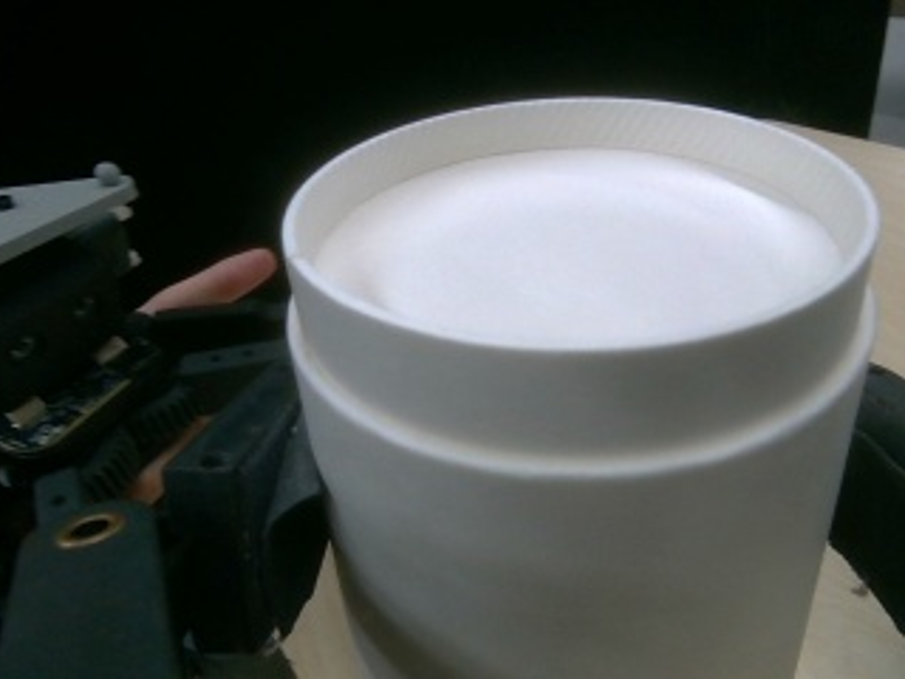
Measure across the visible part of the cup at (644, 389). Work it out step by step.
Actual size ≈ 5.5 cm
Endpoints: (301, 389), (858, 389)
Apparent size = 858 − 301 = 557 px
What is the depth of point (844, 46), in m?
1.084
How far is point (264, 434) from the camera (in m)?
0.072
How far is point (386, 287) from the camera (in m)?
0.070
